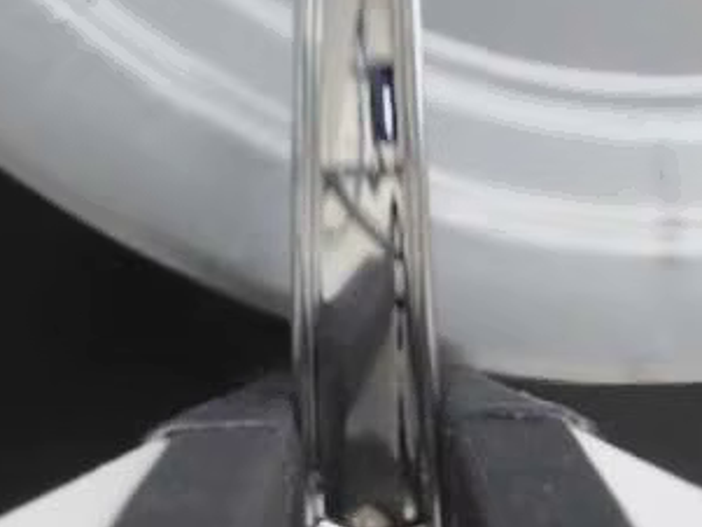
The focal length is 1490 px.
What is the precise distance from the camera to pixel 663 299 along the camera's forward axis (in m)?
0.176

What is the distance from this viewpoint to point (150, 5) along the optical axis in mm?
158

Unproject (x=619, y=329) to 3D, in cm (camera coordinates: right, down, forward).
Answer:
(3.2, 0.8, 17.5)

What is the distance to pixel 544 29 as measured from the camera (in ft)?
0.569

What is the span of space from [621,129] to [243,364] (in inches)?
2.08

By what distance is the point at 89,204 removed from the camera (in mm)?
156

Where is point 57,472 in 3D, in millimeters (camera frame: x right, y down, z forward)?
(-33, 24, 168)

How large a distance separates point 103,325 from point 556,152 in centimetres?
5.6

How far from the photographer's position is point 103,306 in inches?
6.52

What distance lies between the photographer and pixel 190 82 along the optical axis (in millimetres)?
158

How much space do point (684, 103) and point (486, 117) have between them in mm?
26

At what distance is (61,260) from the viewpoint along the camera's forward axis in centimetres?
16.3

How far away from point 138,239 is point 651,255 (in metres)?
0.061

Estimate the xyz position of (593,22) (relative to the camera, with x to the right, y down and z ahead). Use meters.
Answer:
(0.028, -0.028, 0.175)

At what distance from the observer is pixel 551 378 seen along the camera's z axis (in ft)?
0.569

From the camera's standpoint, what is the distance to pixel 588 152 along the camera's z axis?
0.176 meters
